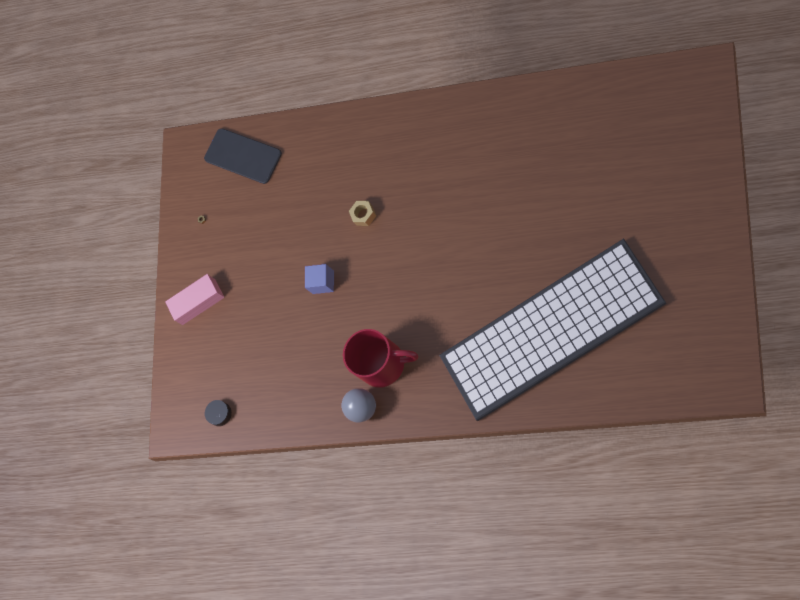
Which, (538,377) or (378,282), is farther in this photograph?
(378,282)

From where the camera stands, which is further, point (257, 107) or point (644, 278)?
point (257, 107)

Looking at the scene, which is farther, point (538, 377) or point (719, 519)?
point (719, 519)

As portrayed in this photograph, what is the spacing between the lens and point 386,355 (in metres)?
2.410

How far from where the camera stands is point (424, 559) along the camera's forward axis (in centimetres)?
326.1

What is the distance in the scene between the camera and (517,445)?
3266 millimetres

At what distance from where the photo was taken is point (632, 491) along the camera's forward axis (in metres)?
3.154

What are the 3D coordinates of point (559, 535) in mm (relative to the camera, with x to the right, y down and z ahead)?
(354, 523, 3178)

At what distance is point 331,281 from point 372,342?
0.453 feet

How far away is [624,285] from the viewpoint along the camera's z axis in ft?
7.540

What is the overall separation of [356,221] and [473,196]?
0.208 meters

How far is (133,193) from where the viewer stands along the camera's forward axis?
3794mm

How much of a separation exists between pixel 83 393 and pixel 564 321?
1.745 m

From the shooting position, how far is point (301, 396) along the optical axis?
2444mm

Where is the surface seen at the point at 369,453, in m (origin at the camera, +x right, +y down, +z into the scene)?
(-0.072, 0.362, 3.376)

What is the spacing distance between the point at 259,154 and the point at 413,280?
394 millimetres

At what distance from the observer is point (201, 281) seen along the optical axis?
2.533 metres
